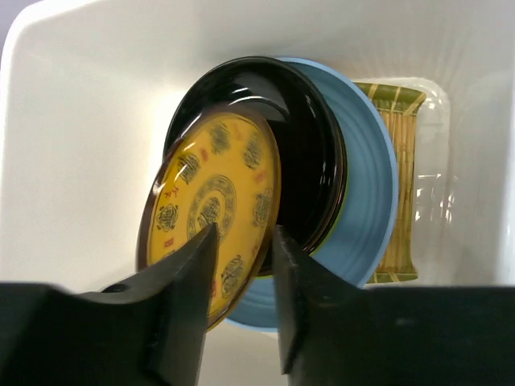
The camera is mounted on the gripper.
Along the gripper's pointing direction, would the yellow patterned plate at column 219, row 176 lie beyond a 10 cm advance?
No
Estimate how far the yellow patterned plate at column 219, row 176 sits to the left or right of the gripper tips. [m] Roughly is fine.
Left 0.02 m
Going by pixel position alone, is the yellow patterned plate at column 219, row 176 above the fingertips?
Yes
